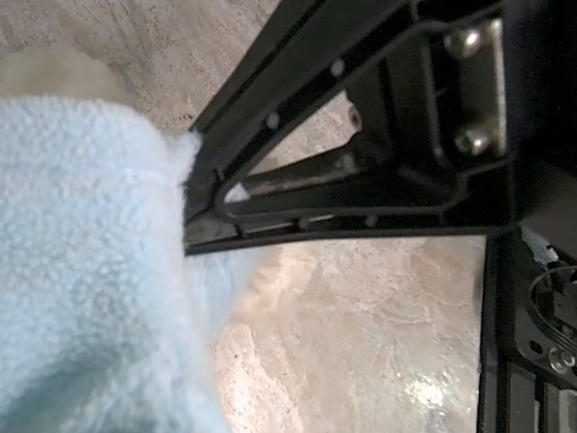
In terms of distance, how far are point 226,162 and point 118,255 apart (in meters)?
0.04

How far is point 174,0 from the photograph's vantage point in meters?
0.33

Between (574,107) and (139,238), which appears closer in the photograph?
(139,238)

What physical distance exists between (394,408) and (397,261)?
0.08 meters

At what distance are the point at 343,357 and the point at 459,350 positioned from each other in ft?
0.28

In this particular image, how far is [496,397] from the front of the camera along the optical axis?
0.35 meters

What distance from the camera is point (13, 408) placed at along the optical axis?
7.4cm

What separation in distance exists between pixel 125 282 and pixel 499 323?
0.33m

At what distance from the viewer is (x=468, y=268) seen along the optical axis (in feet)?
1.25

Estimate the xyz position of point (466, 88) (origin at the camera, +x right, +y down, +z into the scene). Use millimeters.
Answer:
(34, -24, 123)

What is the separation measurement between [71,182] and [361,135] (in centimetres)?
8.6

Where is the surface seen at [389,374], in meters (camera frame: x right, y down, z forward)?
(0.051, 0.081, 0.310)

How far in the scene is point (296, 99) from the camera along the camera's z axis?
0.377ft

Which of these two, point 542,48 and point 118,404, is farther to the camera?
point 542,48

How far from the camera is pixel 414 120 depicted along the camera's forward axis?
131 millimetres

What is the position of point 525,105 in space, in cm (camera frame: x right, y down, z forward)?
(4.4, -2.0, 12.3)

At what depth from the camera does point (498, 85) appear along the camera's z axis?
119 mm

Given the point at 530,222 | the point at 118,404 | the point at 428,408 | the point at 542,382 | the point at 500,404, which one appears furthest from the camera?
the point at 542,382

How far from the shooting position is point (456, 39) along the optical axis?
114 mm

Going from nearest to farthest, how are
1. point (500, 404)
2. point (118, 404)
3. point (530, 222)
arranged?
point (118, 404) → point (530, 222) → point (500, 404)

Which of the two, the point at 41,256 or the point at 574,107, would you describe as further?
the point at 574,107

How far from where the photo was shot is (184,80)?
1.009 ft
